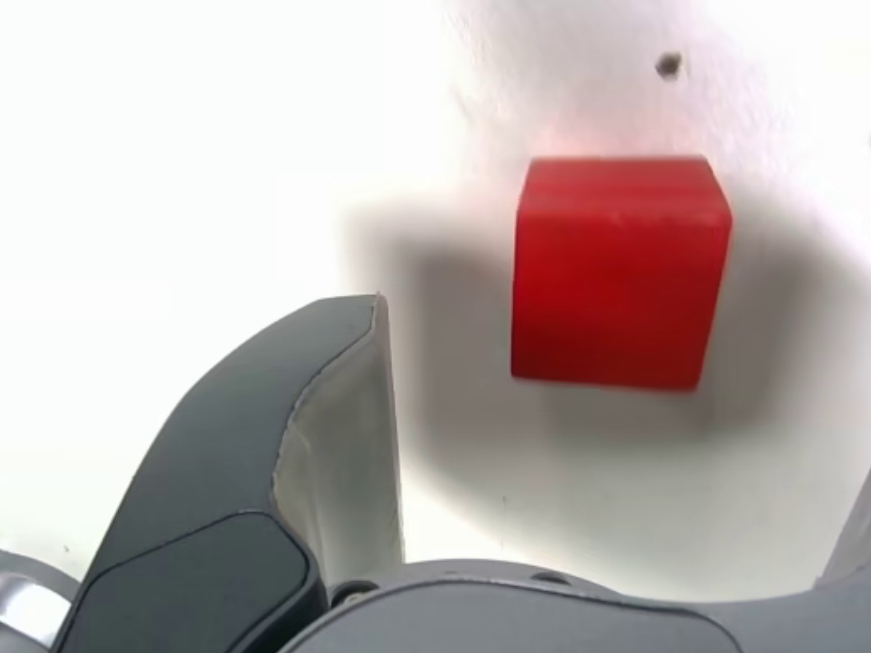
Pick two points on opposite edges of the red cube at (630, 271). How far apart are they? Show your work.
Real size ~ 3.9 cm
Opposite edges: (514, 265), (721, 276)
Apparent size = sqrt((721 - 514)**2 + (276 - 265)**2) = 207 px
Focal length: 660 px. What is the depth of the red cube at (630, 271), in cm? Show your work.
Depth = focal length * real size / apparent size = 660 * 3.9 / 207 = 12.4 cm
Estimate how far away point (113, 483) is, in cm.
27.7
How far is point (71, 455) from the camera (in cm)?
27.5
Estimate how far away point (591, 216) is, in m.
0.126
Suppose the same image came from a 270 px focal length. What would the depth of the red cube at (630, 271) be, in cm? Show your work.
Depth = focal length * real size / apparent size = 270 * 3.9 / 207 = 5.1 cm
